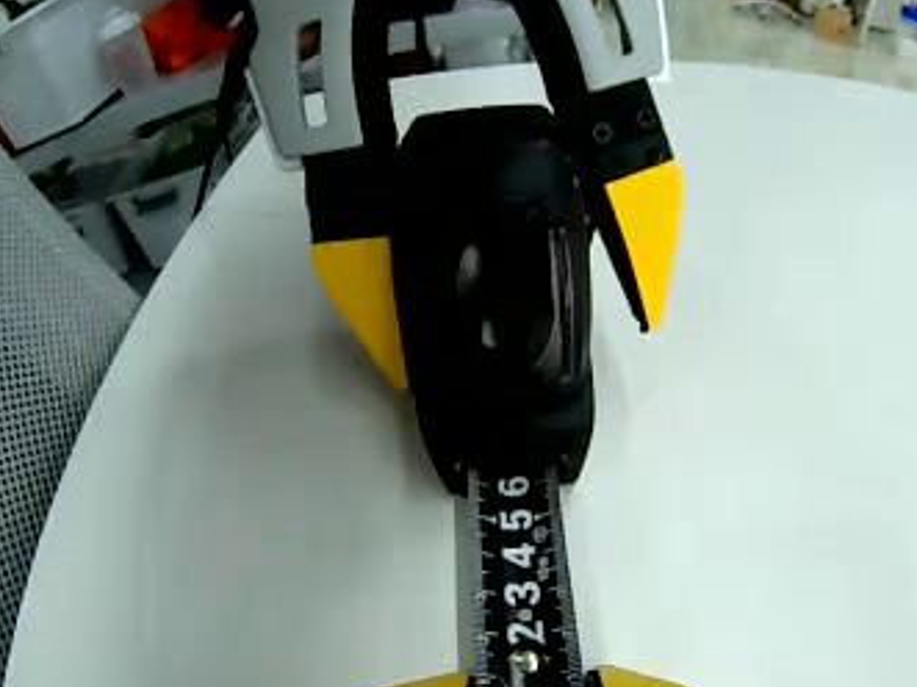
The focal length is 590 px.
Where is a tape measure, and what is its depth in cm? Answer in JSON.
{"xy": [522, 608], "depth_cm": 12.8}
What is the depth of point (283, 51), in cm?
11.4
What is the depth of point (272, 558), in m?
0.151
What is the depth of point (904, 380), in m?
0.185
